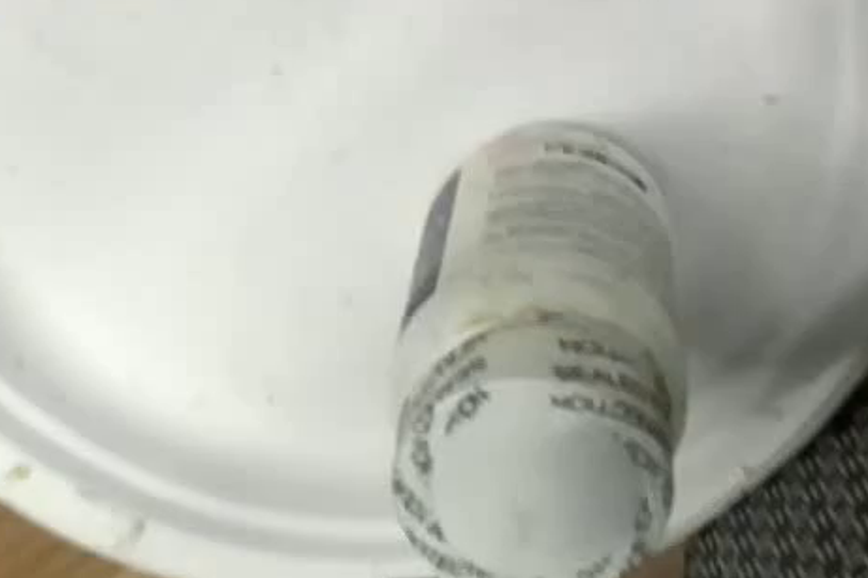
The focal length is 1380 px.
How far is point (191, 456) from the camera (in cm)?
28.9
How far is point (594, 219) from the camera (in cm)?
21.6
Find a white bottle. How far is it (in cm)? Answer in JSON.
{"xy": [541, 373], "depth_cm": 18.6}
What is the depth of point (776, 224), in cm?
24.9
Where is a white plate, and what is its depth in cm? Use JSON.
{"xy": [106, 31], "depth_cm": 24.5}
